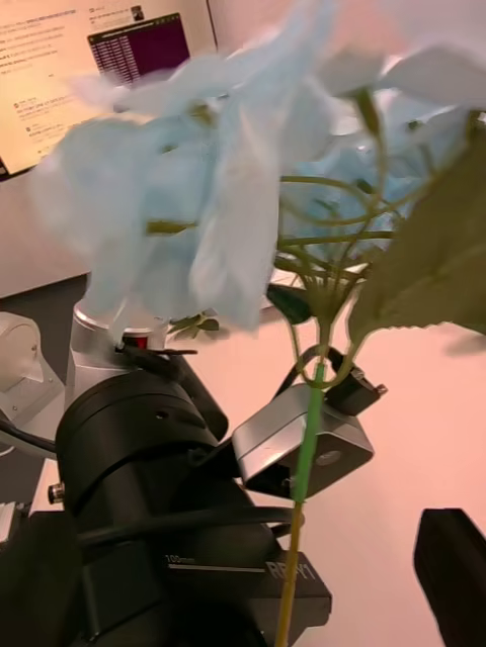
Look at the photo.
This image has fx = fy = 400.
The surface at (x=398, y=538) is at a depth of 0.329 m.
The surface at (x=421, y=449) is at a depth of 0.382 m.
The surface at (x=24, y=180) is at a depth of 2.172 m.
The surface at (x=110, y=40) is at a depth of 1.648 m.
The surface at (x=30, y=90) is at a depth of 1.545 m.
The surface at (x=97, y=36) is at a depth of 1.615 m.
